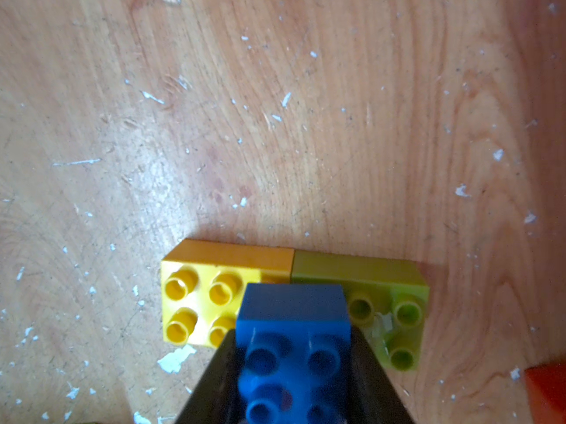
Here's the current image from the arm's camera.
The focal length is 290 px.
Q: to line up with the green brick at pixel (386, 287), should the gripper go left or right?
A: right
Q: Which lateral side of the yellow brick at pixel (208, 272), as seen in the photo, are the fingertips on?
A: right
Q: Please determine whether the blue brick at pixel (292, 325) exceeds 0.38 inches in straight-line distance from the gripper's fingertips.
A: Yes.
